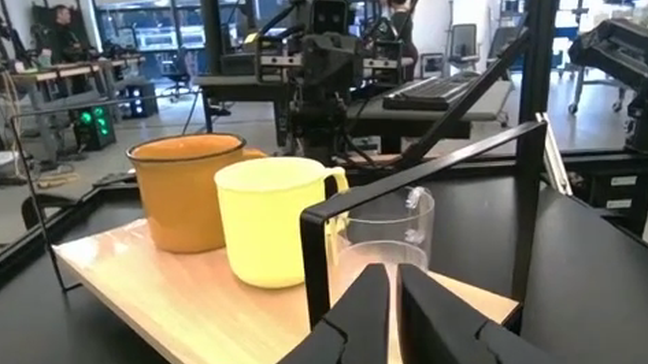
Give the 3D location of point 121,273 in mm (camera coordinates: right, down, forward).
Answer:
(-186, 84, 413)

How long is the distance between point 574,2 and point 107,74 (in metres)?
4.789

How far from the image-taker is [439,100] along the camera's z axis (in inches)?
40.01

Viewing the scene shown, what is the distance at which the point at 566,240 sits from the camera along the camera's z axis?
0.504 meters

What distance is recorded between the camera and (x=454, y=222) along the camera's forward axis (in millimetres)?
582

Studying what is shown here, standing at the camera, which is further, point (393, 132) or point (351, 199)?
point (393, 132)

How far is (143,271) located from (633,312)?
0.441 meters

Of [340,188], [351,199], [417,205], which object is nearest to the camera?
[351,199]

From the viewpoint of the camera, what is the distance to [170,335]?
32.1cm

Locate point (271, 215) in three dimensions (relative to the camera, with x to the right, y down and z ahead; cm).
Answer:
(-3.9, 2.5, 33.4)

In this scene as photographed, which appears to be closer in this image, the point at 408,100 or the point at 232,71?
the point at 408,100

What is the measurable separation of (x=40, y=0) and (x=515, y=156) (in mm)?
5318

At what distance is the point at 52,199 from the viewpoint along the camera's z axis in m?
0.692

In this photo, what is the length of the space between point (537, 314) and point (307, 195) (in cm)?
23.1

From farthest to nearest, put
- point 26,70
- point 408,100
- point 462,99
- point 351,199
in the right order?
point 26,70, point 408,100, point 462,99, point 351,199

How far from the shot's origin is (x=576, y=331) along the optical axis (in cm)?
34.7

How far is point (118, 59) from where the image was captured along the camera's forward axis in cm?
514.1

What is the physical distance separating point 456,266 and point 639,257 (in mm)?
197

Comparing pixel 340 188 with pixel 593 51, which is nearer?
pixel 340 188

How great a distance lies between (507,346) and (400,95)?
107.5 cm

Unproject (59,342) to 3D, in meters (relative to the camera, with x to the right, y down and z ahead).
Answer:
(-0.235, 0.144, 0.398)

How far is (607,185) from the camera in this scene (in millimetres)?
785

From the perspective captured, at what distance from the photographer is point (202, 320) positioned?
33.4cm
